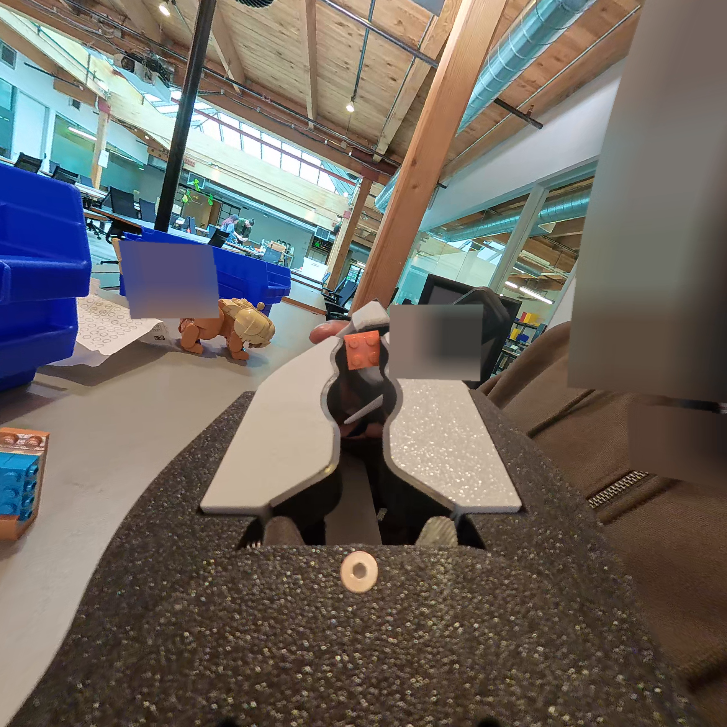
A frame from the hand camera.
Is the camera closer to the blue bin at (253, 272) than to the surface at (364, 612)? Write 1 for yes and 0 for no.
0
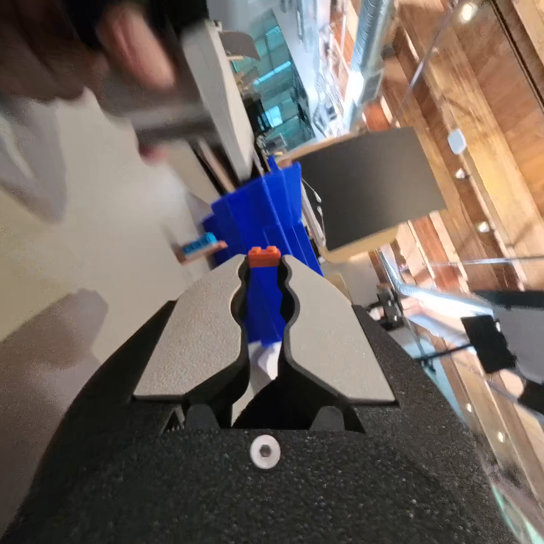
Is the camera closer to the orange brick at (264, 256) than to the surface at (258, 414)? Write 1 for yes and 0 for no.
1
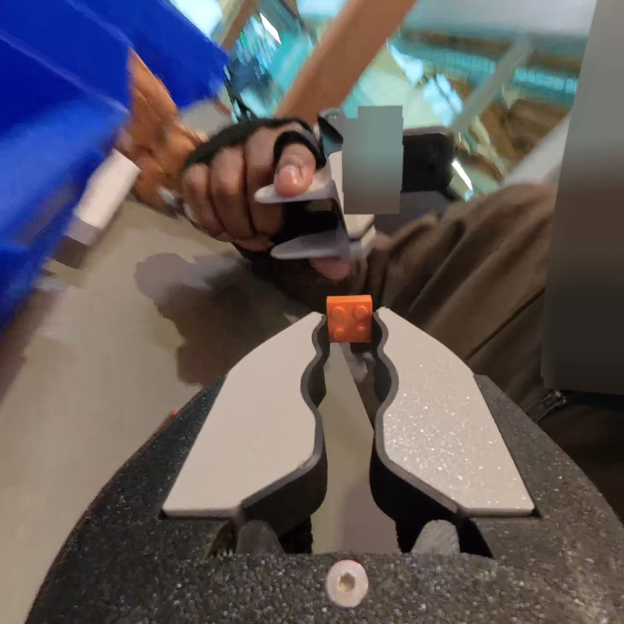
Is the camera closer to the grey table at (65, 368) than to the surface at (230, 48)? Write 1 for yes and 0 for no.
1
